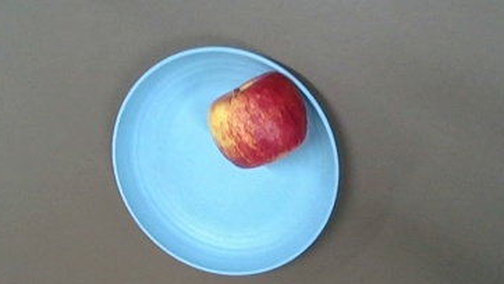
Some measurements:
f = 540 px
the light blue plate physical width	19.6 centimetres
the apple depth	38.1 centimetres
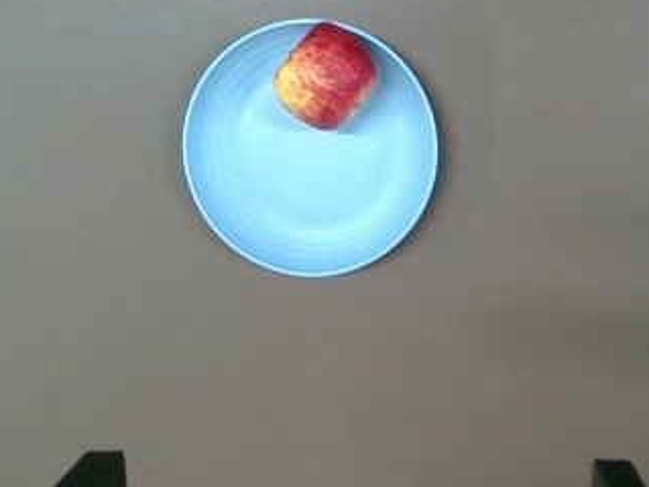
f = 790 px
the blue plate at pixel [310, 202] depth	63.4 centimetres
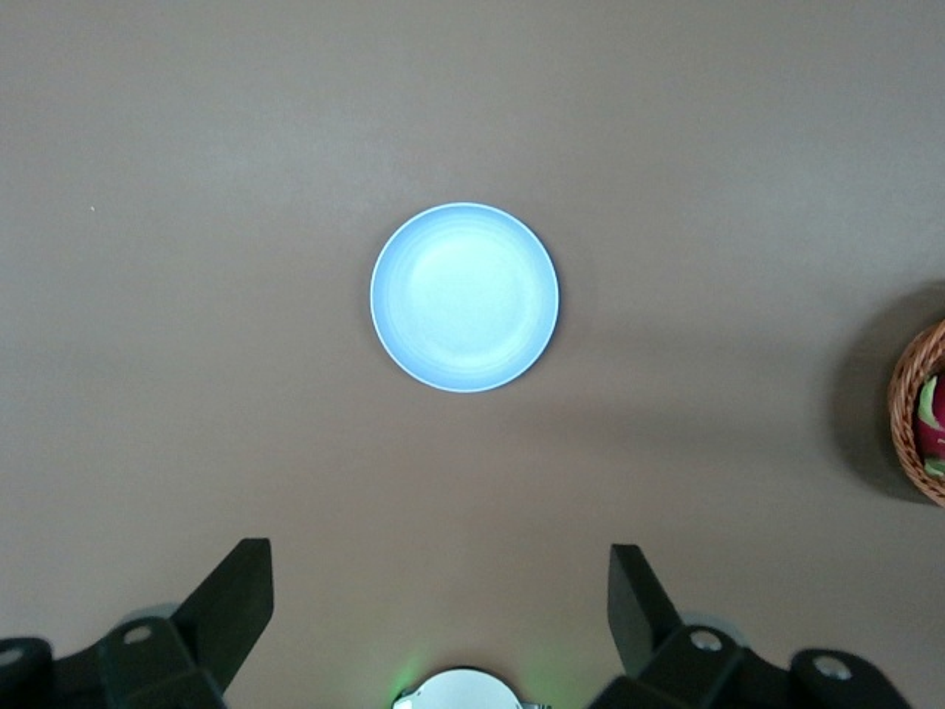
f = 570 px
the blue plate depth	61.7 centimetres
